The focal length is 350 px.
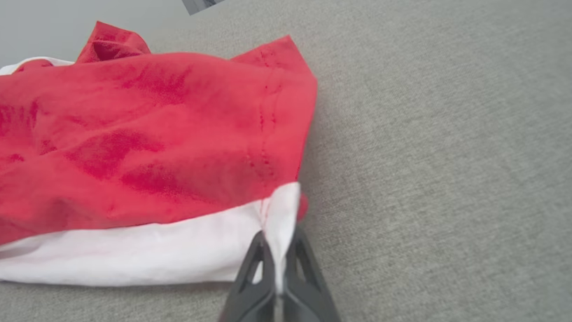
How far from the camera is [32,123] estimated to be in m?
0.176

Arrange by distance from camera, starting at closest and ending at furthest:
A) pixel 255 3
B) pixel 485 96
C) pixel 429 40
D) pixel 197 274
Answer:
1. pixel 197 274
2. pixel 485 96
3. pixel 429 40
4. pixel 255 3

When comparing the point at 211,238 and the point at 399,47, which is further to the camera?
the point at 399,47

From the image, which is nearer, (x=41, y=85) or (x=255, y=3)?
(x=41, y=85)

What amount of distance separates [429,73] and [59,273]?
0.171 metres

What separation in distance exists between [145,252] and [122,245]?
12 mm

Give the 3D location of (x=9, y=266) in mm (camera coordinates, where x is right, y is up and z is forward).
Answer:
(-118, -45, 138)

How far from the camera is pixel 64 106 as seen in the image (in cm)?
16.0

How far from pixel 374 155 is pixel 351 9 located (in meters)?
0.110

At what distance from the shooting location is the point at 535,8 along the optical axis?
152 mm

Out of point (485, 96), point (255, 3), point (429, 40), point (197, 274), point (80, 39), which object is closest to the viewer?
point (197, 274)

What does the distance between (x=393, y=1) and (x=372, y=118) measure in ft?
0.287

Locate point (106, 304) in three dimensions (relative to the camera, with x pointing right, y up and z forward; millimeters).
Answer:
(-65, -51, 118)

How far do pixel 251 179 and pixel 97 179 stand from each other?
0.229 feet

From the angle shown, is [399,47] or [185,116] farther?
[399,47]

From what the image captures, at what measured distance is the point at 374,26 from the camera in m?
0.185

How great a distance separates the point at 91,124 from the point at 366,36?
0.461 ft

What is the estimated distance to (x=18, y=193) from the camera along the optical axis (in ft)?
0.457

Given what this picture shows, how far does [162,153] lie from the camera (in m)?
0.131

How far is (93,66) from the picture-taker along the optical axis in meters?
0.165

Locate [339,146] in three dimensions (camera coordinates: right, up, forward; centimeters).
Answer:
(2.2, 0.6, 14.4)

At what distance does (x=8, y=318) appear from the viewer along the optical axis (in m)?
0.130

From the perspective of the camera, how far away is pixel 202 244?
0.375ft
